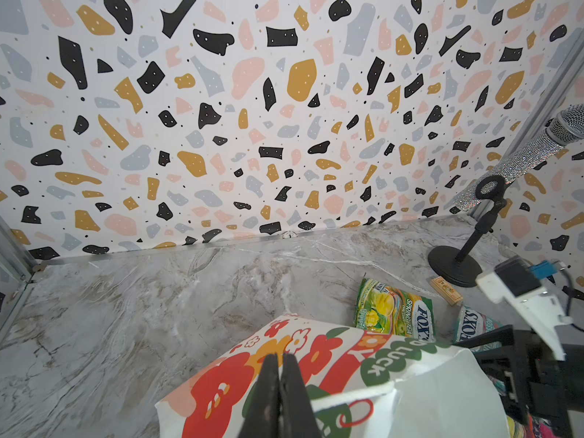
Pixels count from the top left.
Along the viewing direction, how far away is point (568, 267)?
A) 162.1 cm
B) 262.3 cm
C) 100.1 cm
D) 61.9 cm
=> D
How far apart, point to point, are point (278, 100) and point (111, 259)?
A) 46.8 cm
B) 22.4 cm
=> A
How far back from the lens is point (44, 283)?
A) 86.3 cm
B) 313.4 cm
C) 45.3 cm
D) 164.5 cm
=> C
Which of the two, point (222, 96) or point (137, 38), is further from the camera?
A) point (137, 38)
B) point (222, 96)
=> B
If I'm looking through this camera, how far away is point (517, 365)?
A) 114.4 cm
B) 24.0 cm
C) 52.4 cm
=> B
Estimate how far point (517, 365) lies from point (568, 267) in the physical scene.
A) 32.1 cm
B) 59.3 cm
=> B
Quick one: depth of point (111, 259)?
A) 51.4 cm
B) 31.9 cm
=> A
